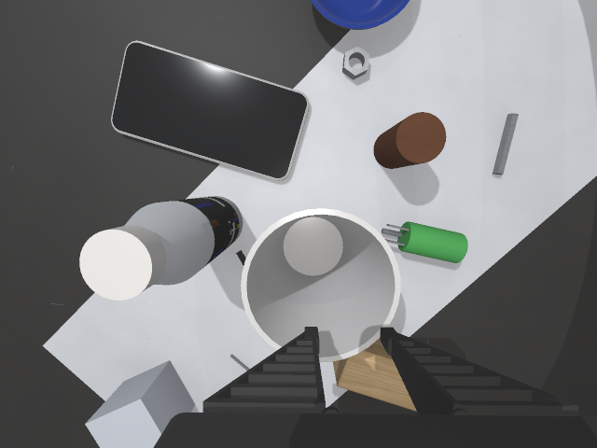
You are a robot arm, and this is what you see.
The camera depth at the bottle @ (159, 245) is thirteen centimetres.
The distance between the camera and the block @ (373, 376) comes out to twenty-four centimetres.
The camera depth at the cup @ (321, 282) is twenty-five centimetres.
